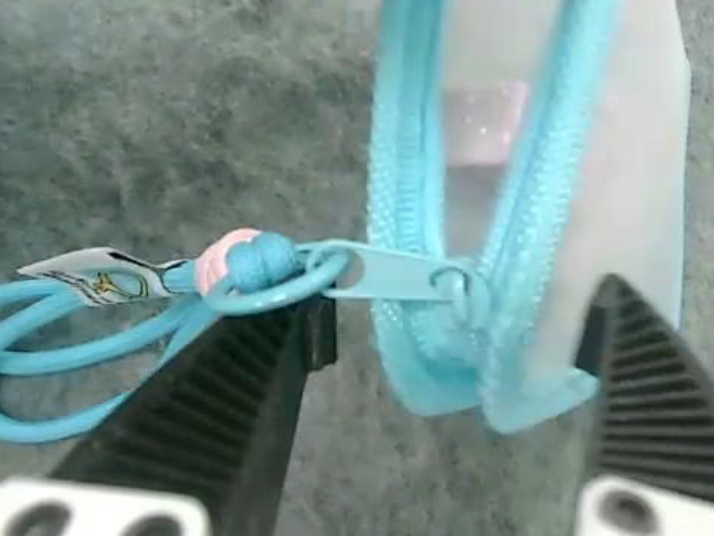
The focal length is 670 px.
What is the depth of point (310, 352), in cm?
11.6
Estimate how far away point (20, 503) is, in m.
0.069
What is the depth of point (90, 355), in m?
0.188
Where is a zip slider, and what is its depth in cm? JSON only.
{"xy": [389, 274], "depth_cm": 10.5}
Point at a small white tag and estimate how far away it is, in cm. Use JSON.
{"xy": [104, 274], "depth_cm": 19.1}
